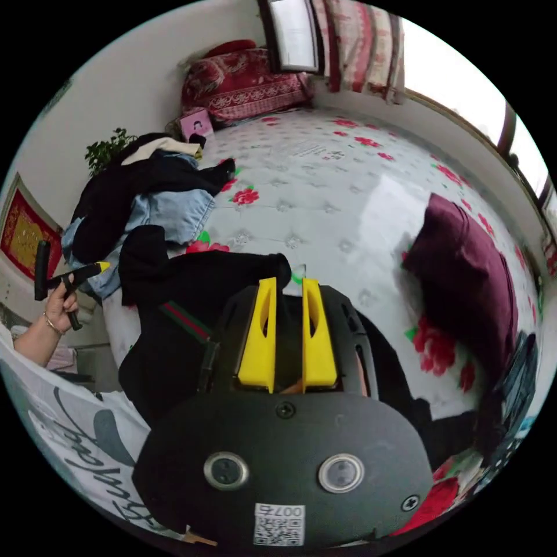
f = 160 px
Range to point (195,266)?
roughly 37.7 cm
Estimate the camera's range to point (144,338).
roughly 31.1 cm
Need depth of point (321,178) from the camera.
roughly 51.9 cm
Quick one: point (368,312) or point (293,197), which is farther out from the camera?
point (293,197)
